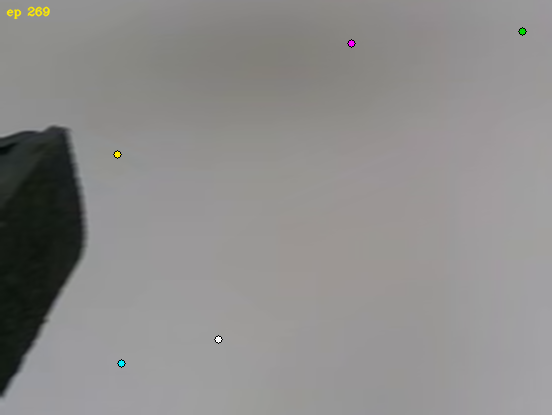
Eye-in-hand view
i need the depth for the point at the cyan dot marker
44.4cm.

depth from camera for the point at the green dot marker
About 46.6cm from the camera.

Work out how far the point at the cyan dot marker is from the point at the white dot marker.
The distance is about 5.1cm.

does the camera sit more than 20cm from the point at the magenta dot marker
Yes

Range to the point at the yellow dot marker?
Close to 47.9cm.

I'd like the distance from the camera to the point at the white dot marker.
It's about 44.0cm away.

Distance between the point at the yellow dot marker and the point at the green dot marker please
Looks like 25.3cm.

